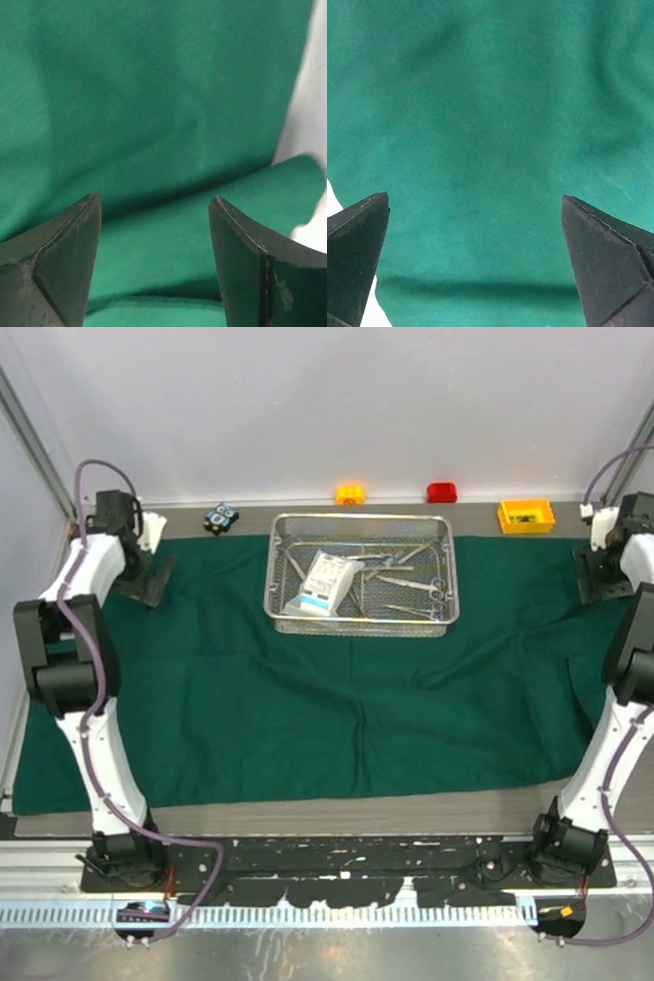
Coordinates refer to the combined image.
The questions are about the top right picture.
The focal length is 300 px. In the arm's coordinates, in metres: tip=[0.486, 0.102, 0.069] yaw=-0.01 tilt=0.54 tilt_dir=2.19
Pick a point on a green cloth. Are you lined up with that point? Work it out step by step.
Green cloth: at (517, 116)
Going straight down, the gripper lands at: (499, 163)
Gap right in the picture ≈ 0.011 m
Gap up in the picture ≈ 0.032 m
Picture right, in the arm's axes = (cos(yaw), sin(yaw)) = (cos(-0.01), sin(-0.01)) = (1.000, -0.010)
Picture up, in the arm's axes = (-sin(yaw), cos(yaw)) = (0.010, 1.000)
Move = gap right × picture right + gap up × picture up = 0.011 × (1.000, -0.010) + 0.032 × (0.010, 1.000) = (0.011, 0.032) m
Goal = tip + move = (0.486, 0.102) + (0.011, 0.032) = (0.497, 0.134) m
Length of the move = √(0.011² + 0.032²) = 0.034 m
Lined up (within 0.02 m)? 0.034 ≥ 0.02, so no
